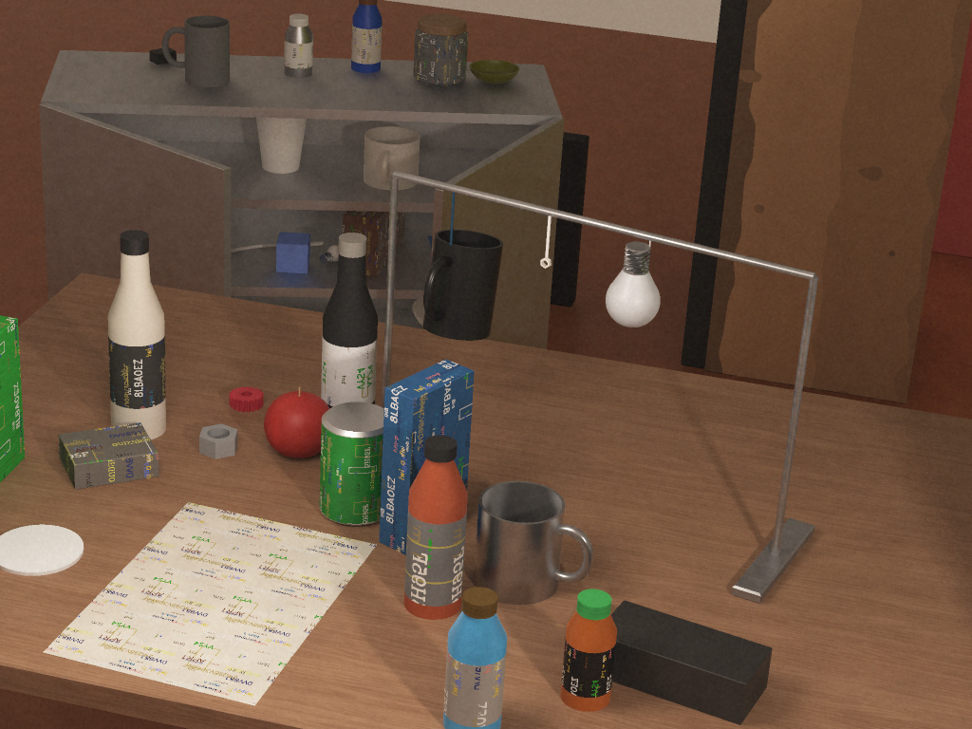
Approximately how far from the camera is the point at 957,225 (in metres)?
4.659

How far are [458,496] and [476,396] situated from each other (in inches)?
18.96

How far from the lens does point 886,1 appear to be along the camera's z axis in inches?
143.15

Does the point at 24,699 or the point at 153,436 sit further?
the point at 24,699

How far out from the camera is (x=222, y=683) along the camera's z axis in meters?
1.758

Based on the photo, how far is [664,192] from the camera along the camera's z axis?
497.0cm

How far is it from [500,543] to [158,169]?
1.183 metres

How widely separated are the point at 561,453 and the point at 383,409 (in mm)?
259

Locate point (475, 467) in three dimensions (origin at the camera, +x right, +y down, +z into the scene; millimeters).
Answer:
(-12, 112, 2145)

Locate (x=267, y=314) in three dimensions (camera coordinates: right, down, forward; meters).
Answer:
(-0.275, -0.063, 2.470)

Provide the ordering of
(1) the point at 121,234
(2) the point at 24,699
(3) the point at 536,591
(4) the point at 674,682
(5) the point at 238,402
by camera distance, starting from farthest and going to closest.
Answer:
(2) the point at 24,699 > (5) the point at 238,402 > (1) the point at 121,234 > (3) the point at 536,591 > (4) the point at 674,682

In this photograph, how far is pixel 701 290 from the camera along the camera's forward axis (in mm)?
3980

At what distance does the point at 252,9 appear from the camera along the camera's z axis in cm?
624.1

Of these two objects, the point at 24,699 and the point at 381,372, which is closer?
the point at 381,372

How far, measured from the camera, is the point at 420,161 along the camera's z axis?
10.758ft

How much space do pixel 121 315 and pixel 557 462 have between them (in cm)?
49.9

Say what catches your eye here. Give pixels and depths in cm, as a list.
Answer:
- coaster [39, 550]: 193.5 cm
- bottle [589, 653]: 172.5 cm

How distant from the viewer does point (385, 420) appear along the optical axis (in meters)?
1.929
